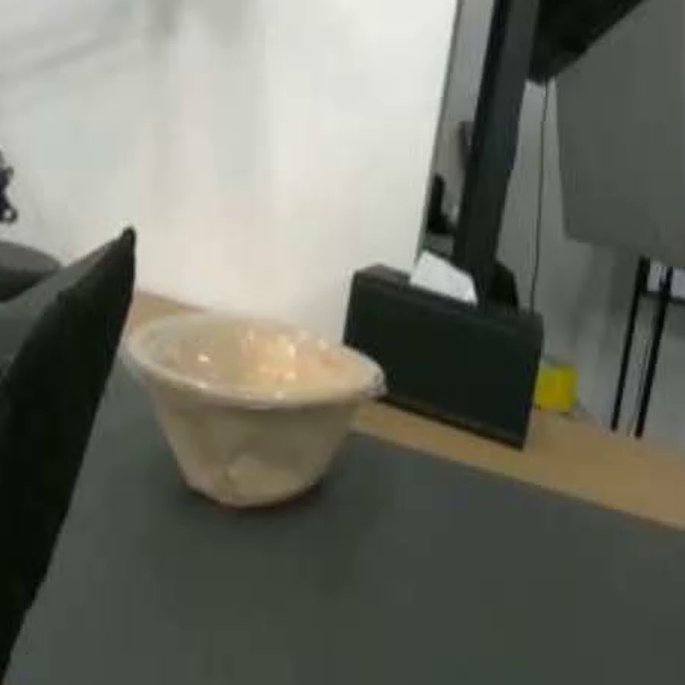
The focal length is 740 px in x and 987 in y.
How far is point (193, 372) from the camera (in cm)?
53.6
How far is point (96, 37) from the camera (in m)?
0.972
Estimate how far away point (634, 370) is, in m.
2.889
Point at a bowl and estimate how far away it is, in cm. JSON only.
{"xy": [250, 402], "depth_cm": 42.6}
